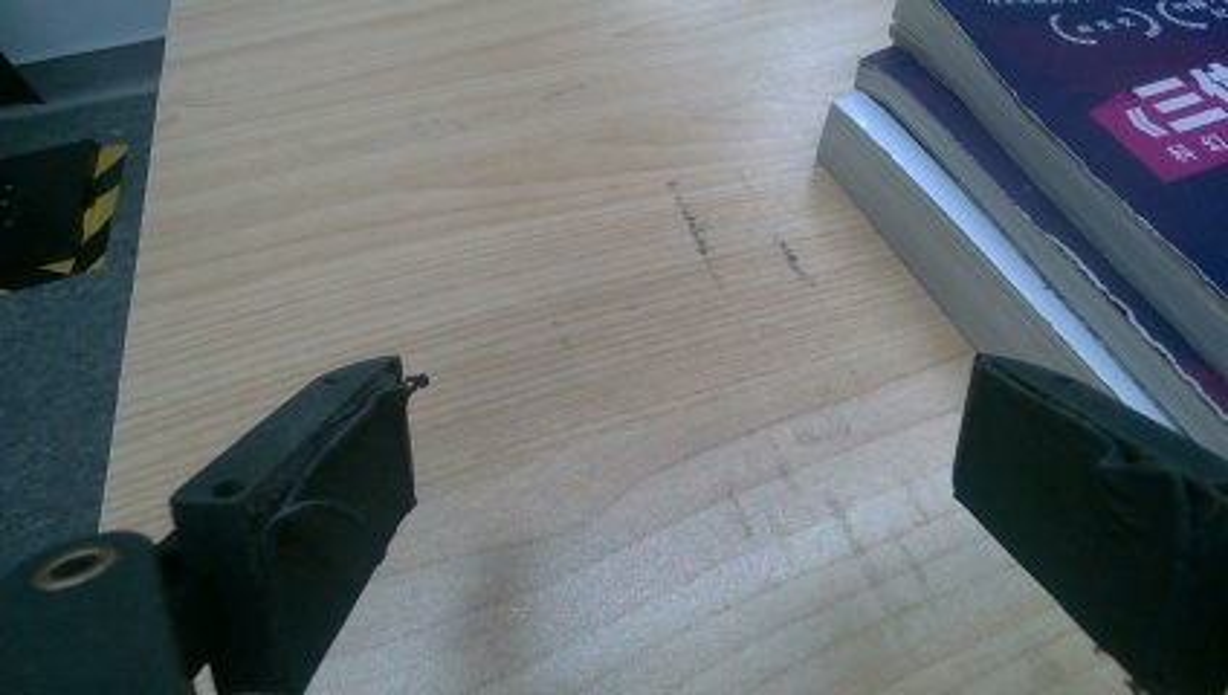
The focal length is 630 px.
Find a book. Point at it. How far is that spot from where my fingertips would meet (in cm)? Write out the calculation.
Where the fingertips would meet: at (671, 383), depth ≈ 11.2 cm
Book: at (1154, 351), depth ≈ 11.3 cm
Ahead = object depth − fingertip depth = 11.3 − 11.2 = 0.1 cm
Right of the fingertips ≈ 8.8 cm
Down from the fingertips ≈ -0.6 cm
Total distance = √(ahead² + right² + down²) = √(0.1² + 8.8² + (-0.6)²) = 8.8 cm
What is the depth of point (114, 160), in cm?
111.9
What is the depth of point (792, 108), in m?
0.200
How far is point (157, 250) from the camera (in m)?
0.177
